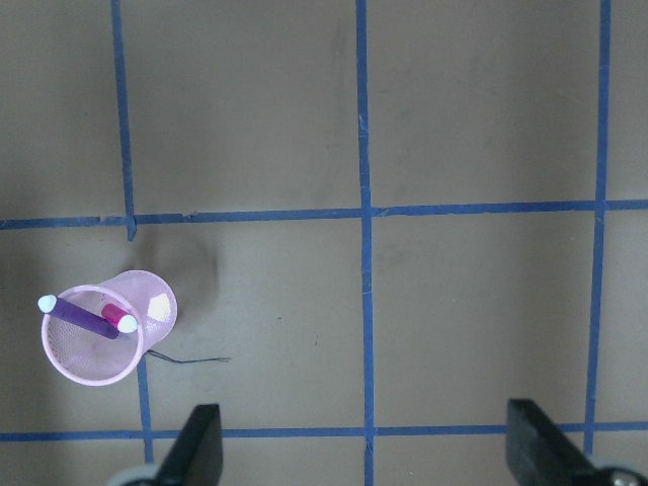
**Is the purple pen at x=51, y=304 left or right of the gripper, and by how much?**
230 millimeters to the left

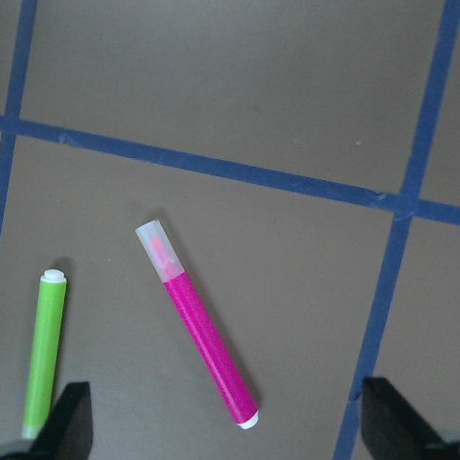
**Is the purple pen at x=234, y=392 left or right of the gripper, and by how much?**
12 millimeters to the right

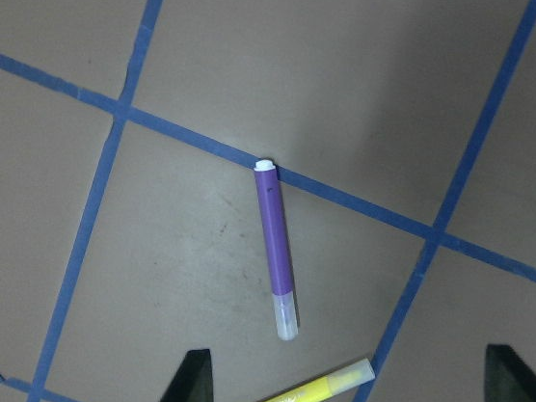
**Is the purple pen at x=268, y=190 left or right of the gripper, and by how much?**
41 millimeters to the left

